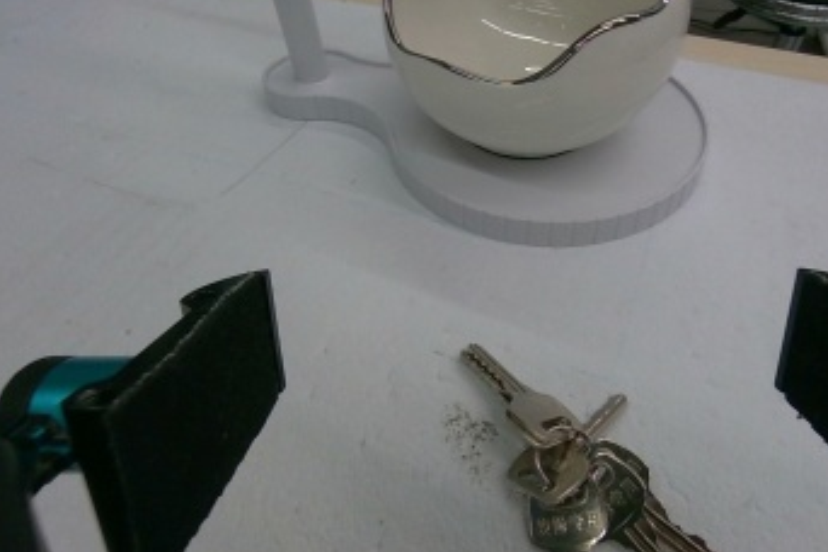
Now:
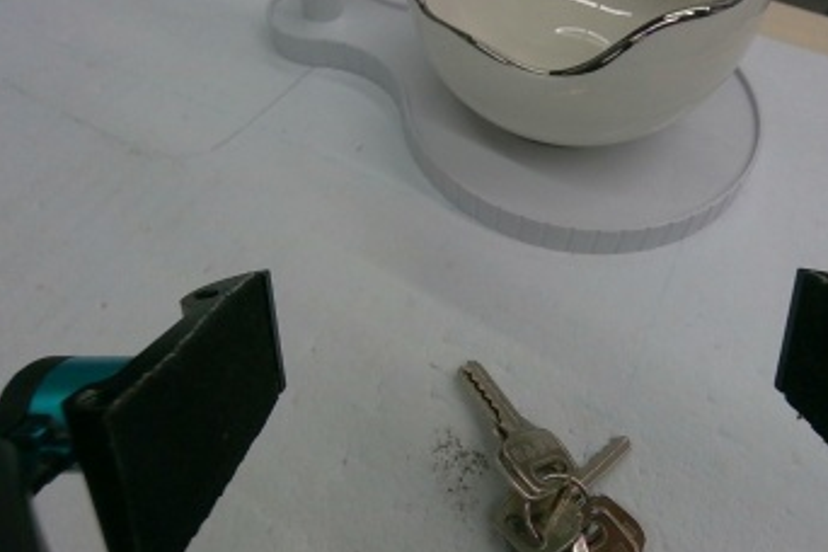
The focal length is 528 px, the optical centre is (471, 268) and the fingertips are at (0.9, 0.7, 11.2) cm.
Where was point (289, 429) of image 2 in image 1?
[307, 420]
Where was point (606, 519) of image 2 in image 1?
[611, 460]
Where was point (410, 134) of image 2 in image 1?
[398, 163]
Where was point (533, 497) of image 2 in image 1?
[542, 445]
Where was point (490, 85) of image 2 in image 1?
[464, 105]
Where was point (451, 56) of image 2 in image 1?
[429, 84]
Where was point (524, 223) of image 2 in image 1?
[507, 224]
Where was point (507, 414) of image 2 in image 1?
[509, 383]
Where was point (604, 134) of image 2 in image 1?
[567, 138]
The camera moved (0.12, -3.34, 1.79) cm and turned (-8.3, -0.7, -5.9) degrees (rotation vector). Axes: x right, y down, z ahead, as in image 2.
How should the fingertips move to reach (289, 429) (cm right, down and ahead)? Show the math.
Match in image 1: (307, 420)
Lens distortion: small
With the camera's turn undone = (307, 420) rotated by (8.3, 0.7, 5.9) degrees = (308, 323)
Shift in y = 323 - 429 = -106 px
Pixels from centre = 323 - 268 = 55 px
Depth = (focal length * move down - pixels from centre * move ahead) / shift = (528 * (-3.34) - 55 * 1.79) / (-106) = (-1763.52 - 98.45) / (-106) = -1861.97 / (-106) = 17.6 cm
Right of the camera = (x - centre x) * depth / focal length = (289 - 471) * 17.6 / 528 = -6.1 cm
Down from the camera = (y - centre y) * depth / focal length = (429 - 268) * 17.6 / 528 = 5.4 cm
From the fingertips = (right, down, depth) - fingertips = (-6.1, 5.4, 17.6) - (0.9, 0.7, 11.2) = (-7.0, 4.7, 6.4) cm
Between the fingers? no
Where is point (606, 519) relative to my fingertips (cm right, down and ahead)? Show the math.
Match in image 1: (611, 460)
Lens distortion: small
With the camera's turn undone = (611, 460) rotated by (8.3, 0.7, 5.9) degrees = (596, 391)
Shift in y = 391 - 519 = -128 px
Pixels from centre = 391 - 268 = 123 px
Depth = (focal length * move down - pixels from centre * move ahead) / shift = (528 * (-3.34) - 123 * 1.79) / (-128) = (-1763.52 - 220.17) / (-128) = -1983.69 / (-128) = 15.5 cm
Right of the camera = (x - centre x) * depth / focal length = (606 - 471) * 15.5 / 528 = 4.0 cm
Down from the camera = (y - centre y) * depth / focal length = (519 - 268) * 15.5 / 528 = 7.4 cm
From the fingertips = (right, down, depth) - fingertips = (4.0, 7.4, 15.5) - (0.9, 0.7, 11.2) = (3.1, 6.7, 4.3) cm
Between the fingers? no
